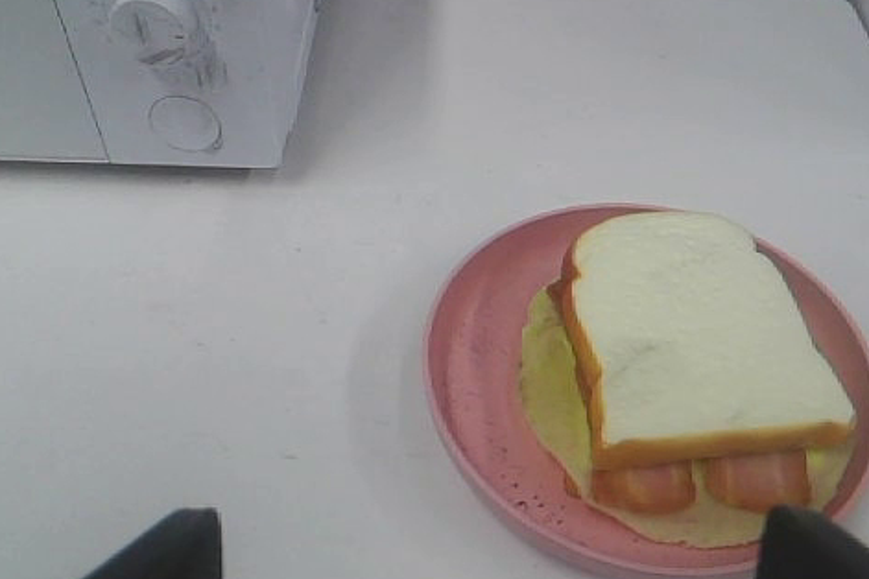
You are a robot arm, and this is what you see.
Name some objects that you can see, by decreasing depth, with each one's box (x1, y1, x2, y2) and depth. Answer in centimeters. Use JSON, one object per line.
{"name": "yellow tortilla", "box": [518, 290, 852, 548], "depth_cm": 41.0}
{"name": "white bread slice", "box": [555, 212, 854, 468], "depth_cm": 39.7}

